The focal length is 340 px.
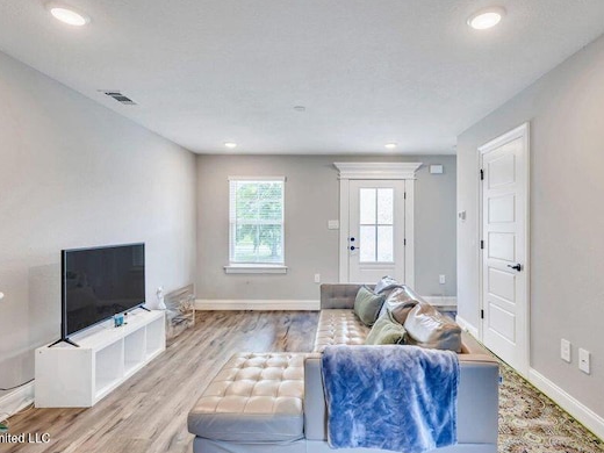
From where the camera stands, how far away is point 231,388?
73.2 inches

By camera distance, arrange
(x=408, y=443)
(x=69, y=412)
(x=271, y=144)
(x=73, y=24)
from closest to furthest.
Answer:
1. (x=408, y=443)
2. (x=73, y=24)
3. (x=69, y=412)
4. (x=271, y=144)

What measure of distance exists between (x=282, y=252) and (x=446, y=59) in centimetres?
362

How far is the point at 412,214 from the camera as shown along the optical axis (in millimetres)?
5037

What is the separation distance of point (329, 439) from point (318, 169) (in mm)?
4026

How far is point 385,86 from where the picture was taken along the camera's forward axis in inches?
102

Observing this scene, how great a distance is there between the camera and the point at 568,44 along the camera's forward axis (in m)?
1.94

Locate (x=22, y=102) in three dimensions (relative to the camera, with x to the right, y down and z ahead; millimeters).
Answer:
(-1922, -856, 2486)

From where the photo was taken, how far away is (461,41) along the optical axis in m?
1.94

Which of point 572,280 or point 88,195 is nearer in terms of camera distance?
point 572,280

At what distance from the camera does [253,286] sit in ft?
17.1

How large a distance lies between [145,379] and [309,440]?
189 centimetres

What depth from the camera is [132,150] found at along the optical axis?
371 centimetres

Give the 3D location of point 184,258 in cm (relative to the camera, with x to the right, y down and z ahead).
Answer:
(-164, 45, 487)

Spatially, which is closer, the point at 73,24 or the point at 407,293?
the point at 73,24

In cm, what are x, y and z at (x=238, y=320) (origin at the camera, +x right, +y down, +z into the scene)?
(-85, 129, 468)

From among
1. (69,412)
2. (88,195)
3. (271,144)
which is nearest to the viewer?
(69,412)

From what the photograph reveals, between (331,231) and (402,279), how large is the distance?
1311 millimetres

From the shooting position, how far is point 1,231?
234 cm

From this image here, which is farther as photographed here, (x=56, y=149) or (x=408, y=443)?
(x=56, y=149)

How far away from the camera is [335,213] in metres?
5.13

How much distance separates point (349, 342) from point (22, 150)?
8.83 ft

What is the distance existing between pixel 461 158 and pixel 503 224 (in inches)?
48.9
